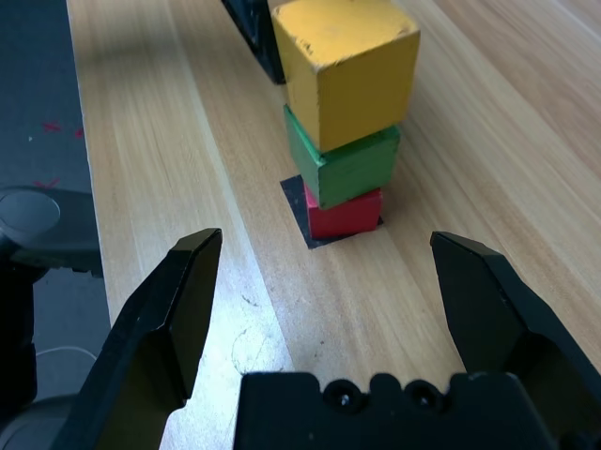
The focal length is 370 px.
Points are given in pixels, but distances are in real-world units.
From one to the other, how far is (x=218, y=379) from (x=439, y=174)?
0.19 meters

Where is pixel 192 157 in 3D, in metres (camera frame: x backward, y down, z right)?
(-0.271, -0.050, -0.076)

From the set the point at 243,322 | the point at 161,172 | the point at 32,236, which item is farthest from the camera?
the point at 32,236

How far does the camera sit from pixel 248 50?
1.056 feet

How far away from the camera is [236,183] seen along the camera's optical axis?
0.26 meters

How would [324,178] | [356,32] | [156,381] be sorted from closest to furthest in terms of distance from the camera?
[156,381] < [356,32] < [324,178]

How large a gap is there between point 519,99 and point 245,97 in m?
0.21

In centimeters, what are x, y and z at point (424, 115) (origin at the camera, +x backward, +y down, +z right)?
(-27.6, -8.2, 9.8)

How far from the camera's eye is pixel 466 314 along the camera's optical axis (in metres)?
0.10

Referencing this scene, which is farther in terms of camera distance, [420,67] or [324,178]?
[420,67]

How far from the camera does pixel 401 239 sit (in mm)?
232

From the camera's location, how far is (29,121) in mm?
1436

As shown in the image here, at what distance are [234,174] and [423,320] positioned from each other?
15.6cm

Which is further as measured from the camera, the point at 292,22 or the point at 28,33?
the point at 28,33

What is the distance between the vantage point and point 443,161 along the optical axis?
0.26 meters

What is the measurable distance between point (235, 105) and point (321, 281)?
0.16 meters

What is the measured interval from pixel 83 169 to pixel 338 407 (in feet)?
4.83

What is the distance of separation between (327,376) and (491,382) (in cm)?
14.7

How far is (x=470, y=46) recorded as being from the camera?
0.31 metres

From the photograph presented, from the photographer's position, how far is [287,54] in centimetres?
14.5

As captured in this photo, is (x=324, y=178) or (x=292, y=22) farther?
(x=324, y=178)

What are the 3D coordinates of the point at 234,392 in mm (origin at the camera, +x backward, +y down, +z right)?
(-196, 90, -32)

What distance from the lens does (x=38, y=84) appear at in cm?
153.7
